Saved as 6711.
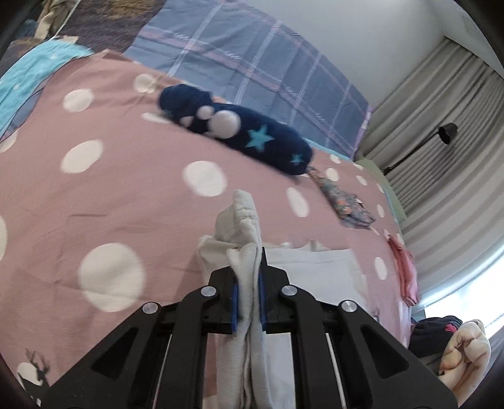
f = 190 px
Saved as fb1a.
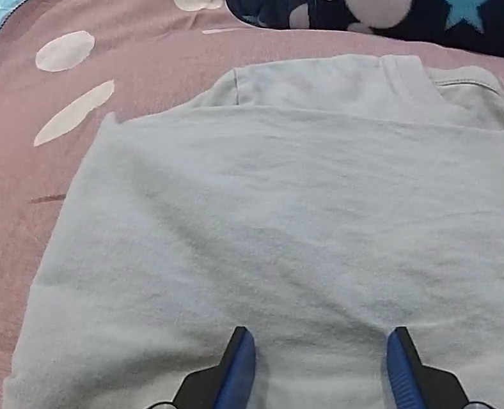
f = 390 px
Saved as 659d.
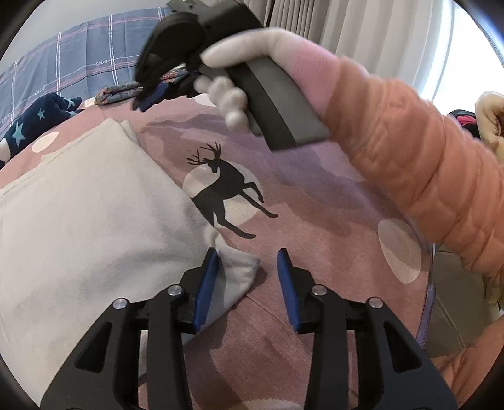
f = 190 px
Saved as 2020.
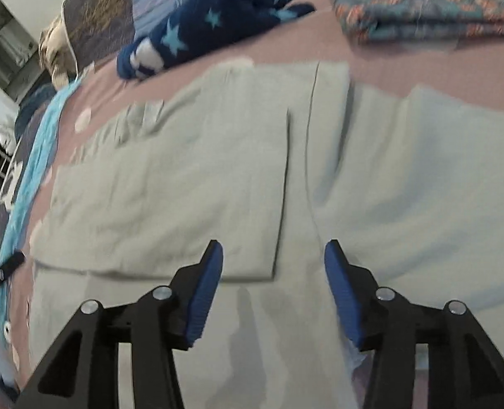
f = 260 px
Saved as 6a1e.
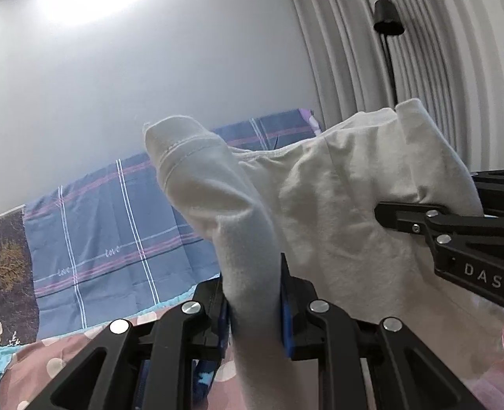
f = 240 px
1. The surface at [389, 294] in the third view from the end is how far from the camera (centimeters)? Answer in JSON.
{"value_cm": 10}
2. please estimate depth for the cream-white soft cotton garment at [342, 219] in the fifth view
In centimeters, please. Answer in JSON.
{"value_cm": 15}
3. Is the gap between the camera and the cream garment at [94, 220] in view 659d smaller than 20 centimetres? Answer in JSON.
{"value": true}
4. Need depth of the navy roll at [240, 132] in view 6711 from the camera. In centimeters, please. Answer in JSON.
{"value_cm": 37}
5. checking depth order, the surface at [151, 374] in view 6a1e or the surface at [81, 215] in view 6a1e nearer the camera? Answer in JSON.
{"value": "surface at [151, 374] in view 6a1e"}
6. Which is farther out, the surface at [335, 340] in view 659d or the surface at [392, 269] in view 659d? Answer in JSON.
{"value": "surface at [392, 269] in view 659d"}
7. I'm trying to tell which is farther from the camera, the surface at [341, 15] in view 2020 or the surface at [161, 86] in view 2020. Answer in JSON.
{"value": "surface at [161, 86] in view 2020"}
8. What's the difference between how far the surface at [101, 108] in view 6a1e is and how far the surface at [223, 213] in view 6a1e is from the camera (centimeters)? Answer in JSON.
{"value_cm": 80}
